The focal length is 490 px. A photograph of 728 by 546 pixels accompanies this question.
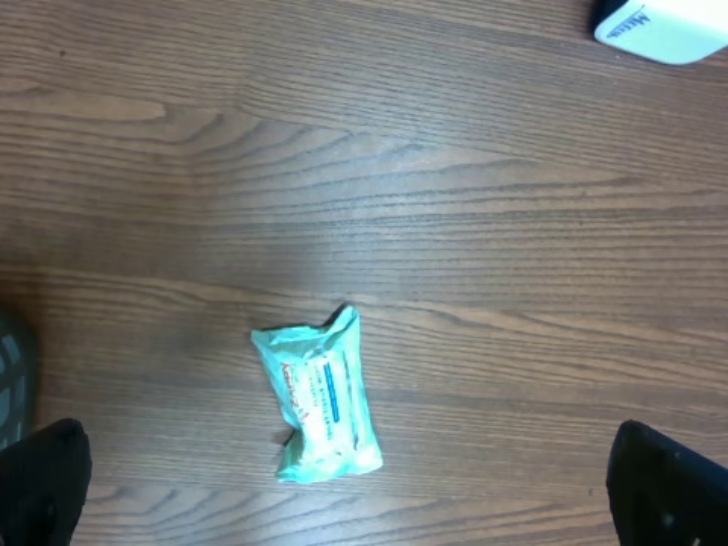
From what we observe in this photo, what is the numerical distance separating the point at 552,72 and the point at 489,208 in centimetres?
11.5

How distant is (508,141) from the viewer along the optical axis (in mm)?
385

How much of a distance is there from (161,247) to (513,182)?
270 millimetres

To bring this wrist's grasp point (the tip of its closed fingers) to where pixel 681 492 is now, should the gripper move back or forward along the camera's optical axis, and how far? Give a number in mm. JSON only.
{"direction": "back", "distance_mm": 24}

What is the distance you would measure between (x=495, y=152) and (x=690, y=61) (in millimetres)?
165

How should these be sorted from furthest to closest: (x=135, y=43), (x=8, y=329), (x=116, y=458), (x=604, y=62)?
(x=604, y=62) > (x=116, y=458) > (x=135, y=43) > (x=8, y=329)

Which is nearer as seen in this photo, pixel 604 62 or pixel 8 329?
pixel 8 329

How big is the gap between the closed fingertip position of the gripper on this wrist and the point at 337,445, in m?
0.28

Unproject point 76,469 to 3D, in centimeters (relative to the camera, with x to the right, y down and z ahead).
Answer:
(-5.5, 3.8, 9.1)

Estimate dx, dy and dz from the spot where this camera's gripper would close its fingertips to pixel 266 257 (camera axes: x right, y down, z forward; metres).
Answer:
(-0.068, -0.046, 0.267)

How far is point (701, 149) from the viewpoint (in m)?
0.41

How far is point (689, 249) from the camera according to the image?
1.393 feet

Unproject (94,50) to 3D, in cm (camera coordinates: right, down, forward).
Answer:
(-18.3, -15.1, 32.5)

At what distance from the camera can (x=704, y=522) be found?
2.61 inches

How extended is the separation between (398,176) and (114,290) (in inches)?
8.80

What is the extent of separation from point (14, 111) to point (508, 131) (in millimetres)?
353

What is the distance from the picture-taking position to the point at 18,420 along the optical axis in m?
0.30

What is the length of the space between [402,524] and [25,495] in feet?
1.26

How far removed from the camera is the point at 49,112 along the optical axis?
324mm

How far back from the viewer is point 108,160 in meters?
0.33

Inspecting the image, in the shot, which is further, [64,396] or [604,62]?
[604,62]

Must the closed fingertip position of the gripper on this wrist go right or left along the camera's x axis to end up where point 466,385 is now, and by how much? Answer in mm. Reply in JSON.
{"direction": "right", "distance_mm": 88}

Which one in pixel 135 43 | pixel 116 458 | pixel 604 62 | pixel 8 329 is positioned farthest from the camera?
pixel 604 62

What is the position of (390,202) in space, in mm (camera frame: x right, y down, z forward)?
(19, -53, 374)

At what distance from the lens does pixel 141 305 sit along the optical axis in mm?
350

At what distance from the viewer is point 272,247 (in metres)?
0.36

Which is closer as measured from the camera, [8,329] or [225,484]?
[8,329]
